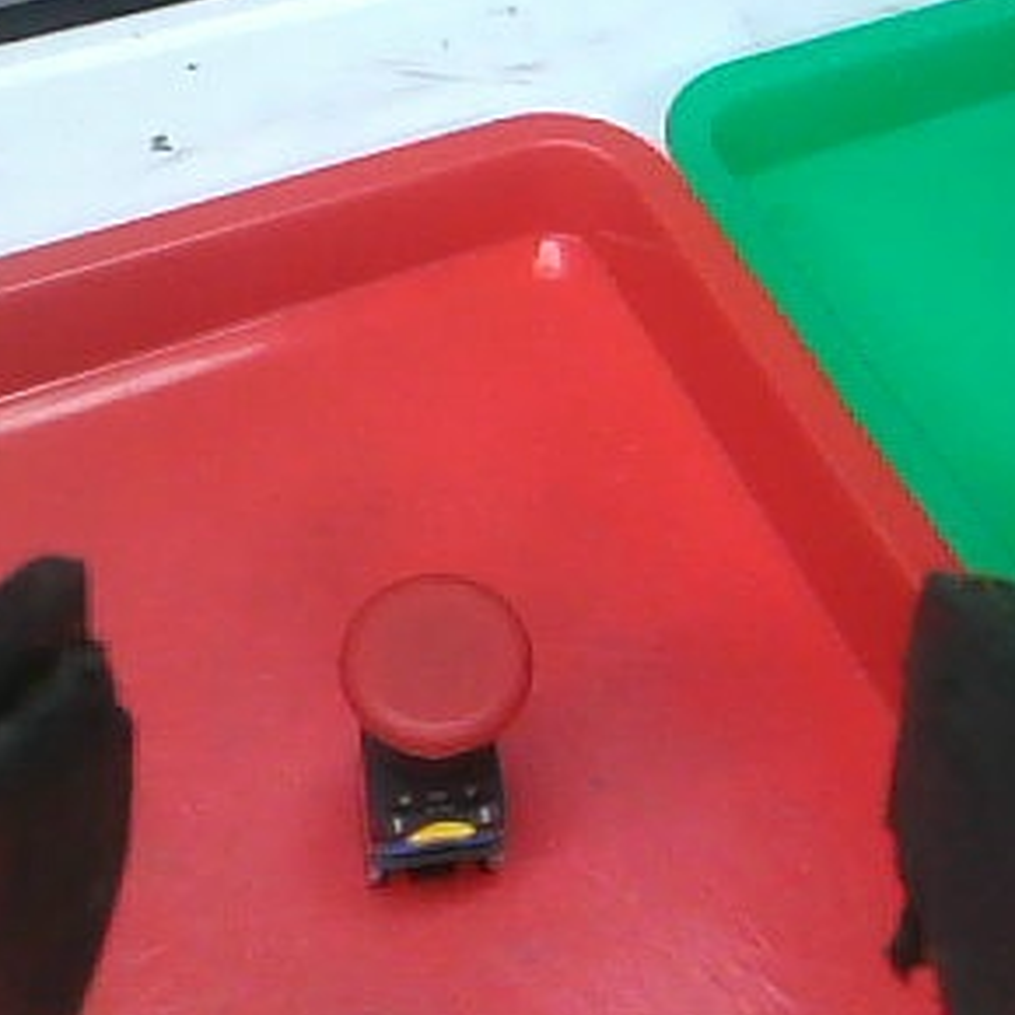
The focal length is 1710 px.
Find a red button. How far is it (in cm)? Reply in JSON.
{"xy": [435, 666], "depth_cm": 33.7}
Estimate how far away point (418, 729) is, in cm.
33.0
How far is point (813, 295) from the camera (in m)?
0.474
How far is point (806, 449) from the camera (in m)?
0.439
